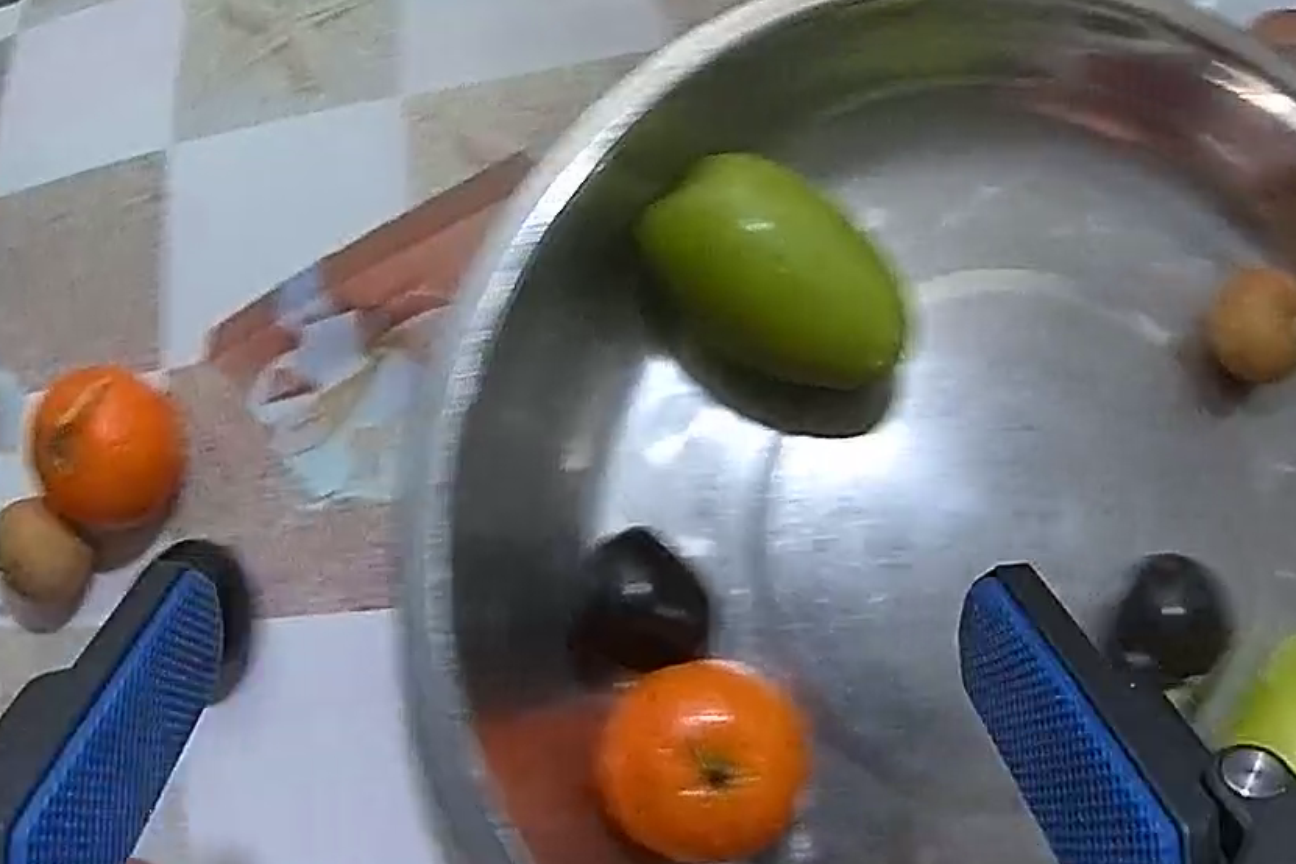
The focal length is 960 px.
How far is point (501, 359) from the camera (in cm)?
17.8
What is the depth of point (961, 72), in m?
0.197
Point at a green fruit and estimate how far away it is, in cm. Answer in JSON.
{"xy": [757, 259], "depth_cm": 17.3}
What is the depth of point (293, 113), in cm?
23.7
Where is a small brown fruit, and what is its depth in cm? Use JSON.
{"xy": [1259, 329], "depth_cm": 16.4}
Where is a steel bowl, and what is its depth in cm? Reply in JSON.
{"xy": [1059, 147], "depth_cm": 19.9}
